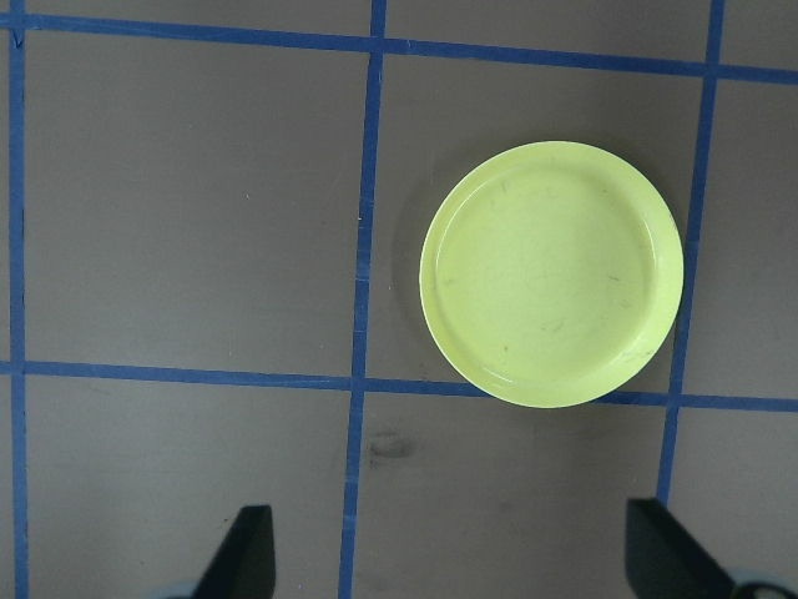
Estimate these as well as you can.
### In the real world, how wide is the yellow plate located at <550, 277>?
That'd be about 186 mm.

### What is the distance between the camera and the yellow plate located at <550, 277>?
The camera is 417 mm from the yellow plate located at <550, 277>.

